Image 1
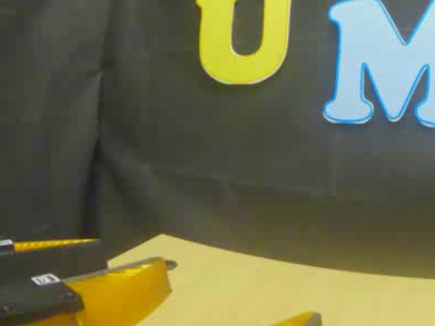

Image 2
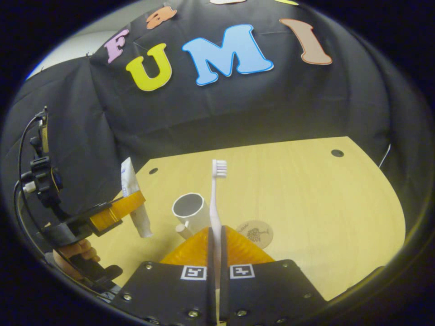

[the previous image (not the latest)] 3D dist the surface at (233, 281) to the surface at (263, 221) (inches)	8.7
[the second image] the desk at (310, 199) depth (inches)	11.5
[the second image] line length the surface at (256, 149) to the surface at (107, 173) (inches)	37.5
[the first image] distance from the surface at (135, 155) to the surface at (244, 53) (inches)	19.1
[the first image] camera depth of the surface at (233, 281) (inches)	26.4
